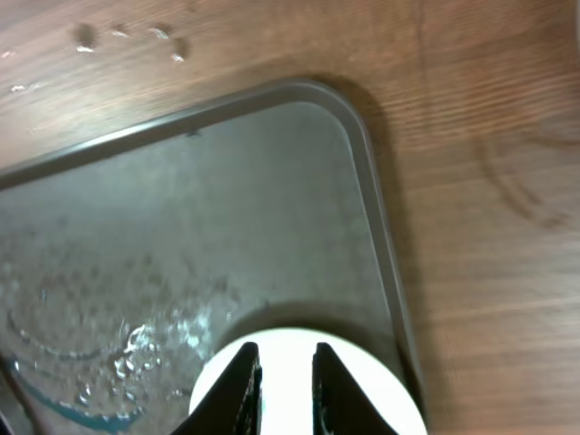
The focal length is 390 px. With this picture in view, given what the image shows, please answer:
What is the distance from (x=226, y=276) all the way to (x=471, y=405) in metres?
0.212

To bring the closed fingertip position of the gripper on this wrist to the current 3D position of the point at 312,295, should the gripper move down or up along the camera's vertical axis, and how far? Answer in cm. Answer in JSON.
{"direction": "down", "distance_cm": 2.4}

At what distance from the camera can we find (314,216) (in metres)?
0.276

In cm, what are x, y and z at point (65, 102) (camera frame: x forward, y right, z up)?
(28.7, -16.6, 8.6)

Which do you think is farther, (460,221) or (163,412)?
(163,412)

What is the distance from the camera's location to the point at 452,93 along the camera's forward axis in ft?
0.786

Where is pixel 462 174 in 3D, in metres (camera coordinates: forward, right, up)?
(0.252, 0.111, 0.028)

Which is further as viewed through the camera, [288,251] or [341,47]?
[288,251]

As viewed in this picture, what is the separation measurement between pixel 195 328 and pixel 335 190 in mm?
164

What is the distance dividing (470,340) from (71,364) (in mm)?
345

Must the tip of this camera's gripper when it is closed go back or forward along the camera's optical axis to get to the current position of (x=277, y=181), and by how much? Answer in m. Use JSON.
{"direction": "forward", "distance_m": 0.178}

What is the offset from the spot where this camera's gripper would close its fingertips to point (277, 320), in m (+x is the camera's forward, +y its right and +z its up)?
(0.212, -0.009, -0.046)

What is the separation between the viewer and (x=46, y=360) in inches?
14.36

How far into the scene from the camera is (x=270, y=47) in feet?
0.822

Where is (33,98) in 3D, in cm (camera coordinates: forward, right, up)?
(29.1, -19.3, 9.0)

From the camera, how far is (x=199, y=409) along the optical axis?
0.063m

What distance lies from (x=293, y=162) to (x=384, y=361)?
16.7 cm

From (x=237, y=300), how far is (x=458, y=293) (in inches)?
6.41

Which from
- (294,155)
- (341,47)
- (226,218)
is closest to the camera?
(341,47)

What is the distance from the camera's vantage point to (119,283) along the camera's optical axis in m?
0.323

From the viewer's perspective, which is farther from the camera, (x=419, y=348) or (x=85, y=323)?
(x=85, y=323)

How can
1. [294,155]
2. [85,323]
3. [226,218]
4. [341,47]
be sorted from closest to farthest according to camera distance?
1. [341,47]
2. [294,155]
3. [226,218]
4. [85,323]

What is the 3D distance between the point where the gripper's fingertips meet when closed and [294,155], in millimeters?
187

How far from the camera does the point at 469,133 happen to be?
0.801 feet

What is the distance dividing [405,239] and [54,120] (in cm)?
27.3

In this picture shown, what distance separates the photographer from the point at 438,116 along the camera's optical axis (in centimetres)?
24.5

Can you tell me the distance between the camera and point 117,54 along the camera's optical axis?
0.884ft
